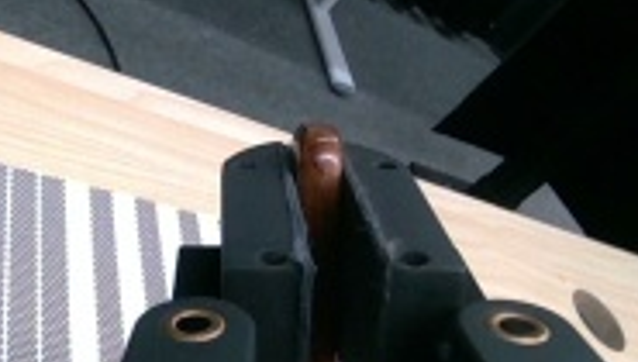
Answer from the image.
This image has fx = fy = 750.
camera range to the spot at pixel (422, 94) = 92in
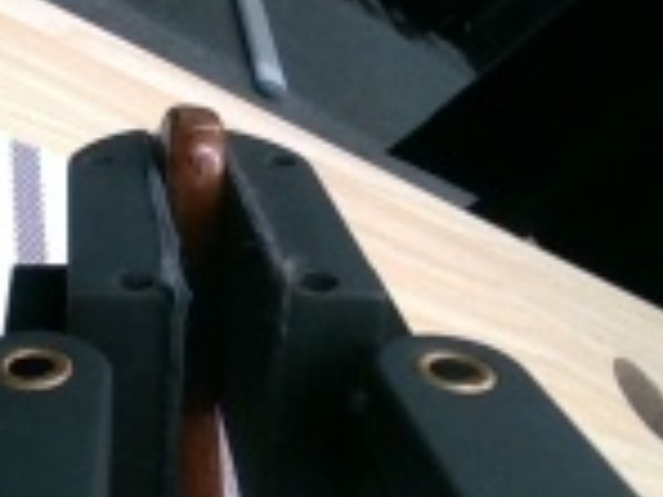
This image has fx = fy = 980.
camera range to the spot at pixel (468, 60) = 118in
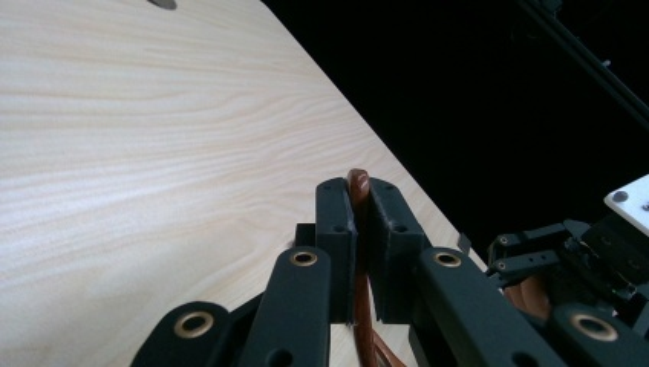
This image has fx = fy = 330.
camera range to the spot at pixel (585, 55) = 37in
